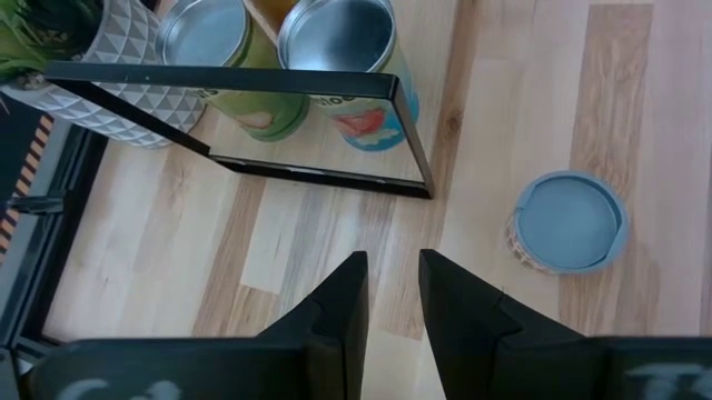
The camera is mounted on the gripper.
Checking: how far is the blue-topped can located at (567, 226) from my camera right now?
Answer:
roughly 0.230 m
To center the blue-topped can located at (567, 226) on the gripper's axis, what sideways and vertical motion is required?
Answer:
right: 0.123 m / down: 0.037 m
